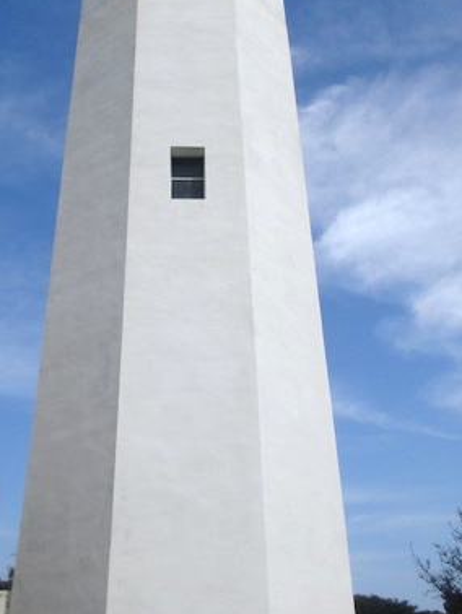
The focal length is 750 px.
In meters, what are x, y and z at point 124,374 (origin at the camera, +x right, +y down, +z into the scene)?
(-1.34, 0.84, 9.38)

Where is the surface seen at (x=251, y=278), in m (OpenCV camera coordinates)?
(0.27, -0.39, 10.09)

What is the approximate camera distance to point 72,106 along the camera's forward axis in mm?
12545

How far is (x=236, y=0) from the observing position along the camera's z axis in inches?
497

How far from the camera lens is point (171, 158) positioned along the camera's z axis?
11179mm

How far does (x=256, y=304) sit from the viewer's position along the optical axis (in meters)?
9.95

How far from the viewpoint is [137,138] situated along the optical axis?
11.1 meters

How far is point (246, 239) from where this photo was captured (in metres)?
10.4

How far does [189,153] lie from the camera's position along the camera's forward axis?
1123 cm

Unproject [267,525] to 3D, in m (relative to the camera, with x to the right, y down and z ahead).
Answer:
(0.41, 2.48, 8.68)

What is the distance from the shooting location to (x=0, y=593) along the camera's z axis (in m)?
9.85

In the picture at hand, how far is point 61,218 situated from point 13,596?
537cm

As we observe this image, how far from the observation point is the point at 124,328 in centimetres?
967
